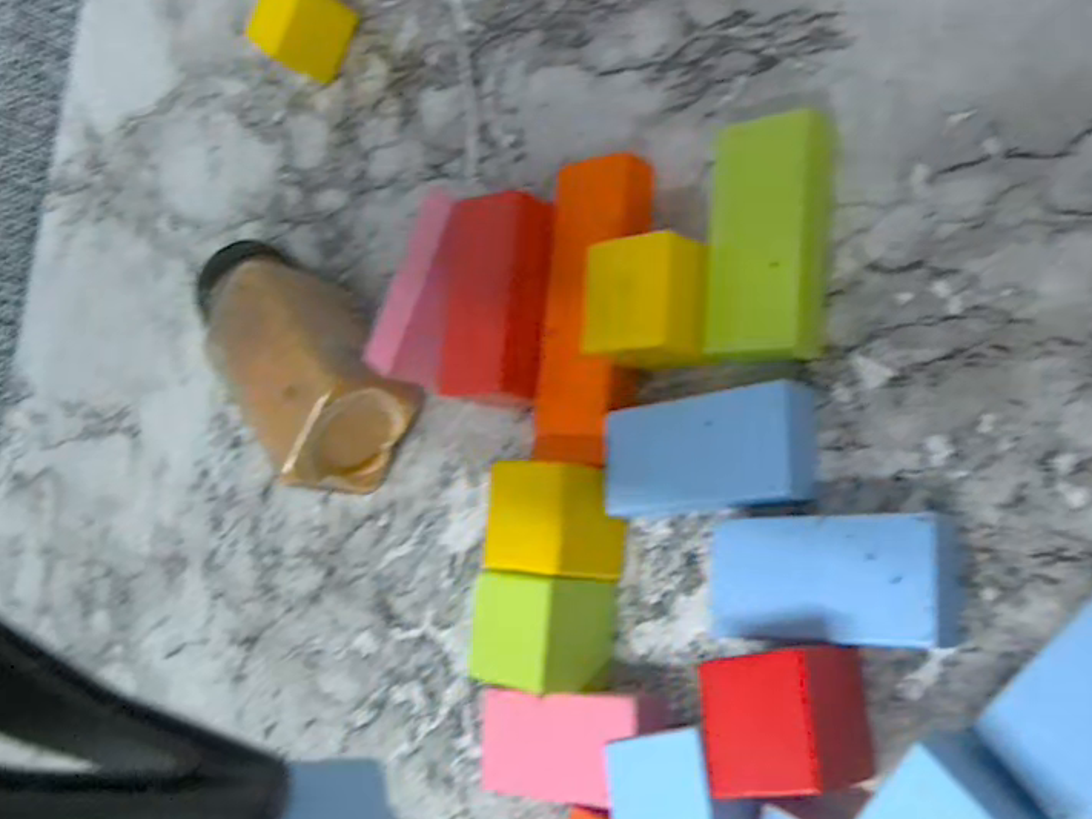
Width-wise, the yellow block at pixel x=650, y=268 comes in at 3.5 cm.
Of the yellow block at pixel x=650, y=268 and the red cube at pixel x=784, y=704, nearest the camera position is the red cube.
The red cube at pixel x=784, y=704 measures 3.9 cm across.
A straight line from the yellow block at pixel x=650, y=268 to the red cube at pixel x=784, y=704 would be 11.4 cm long.
